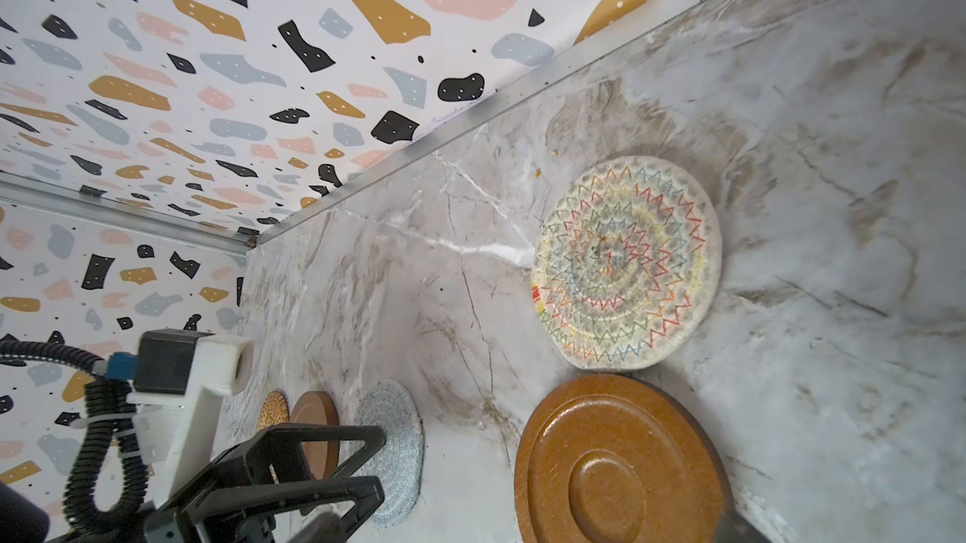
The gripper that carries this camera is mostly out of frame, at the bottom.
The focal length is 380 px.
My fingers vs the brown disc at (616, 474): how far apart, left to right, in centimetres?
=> Something like 4.4 centimetres right.
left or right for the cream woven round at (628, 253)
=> It's right for the cream woven round at (628, 253).
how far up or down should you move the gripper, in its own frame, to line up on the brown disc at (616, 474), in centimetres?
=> Shift 5.9 centimetres down.
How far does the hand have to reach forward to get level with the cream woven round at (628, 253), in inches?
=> 5.0 inches more.
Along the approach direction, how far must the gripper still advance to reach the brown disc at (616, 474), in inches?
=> I'd say 2.7 inches.
